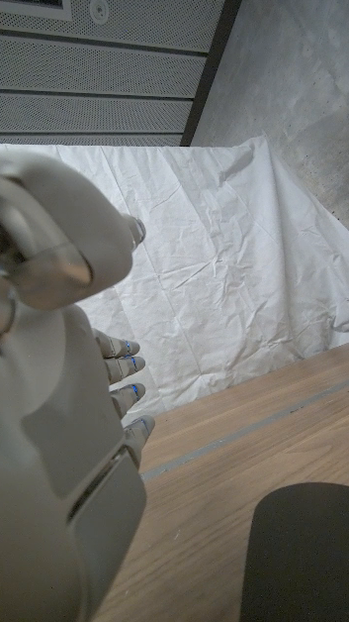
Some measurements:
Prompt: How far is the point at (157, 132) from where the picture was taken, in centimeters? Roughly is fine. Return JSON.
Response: {"value_cm": 145}

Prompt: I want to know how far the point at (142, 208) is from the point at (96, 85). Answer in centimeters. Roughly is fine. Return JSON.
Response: {"value_cm": 100}

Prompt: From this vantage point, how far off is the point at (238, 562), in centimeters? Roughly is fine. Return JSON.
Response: {"value_cm": 13}

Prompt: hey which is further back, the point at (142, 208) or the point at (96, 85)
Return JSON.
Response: {"value": "point at (96, 85)"}

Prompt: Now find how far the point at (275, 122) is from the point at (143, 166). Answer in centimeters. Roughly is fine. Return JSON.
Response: {"value_cm": 71}

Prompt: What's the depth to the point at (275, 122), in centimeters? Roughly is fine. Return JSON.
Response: {"value_cm": 104}

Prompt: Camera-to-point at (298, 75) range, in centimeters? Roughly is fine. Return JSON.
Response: {"value_cm": 92}

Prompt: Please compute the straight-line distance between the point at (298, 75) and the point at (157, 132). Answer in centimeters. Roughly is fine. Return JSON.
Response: {"value_cm": 81}

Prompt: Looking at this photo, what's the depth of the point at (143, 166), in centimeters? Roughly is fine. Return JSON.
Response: {"value_cm": 74}

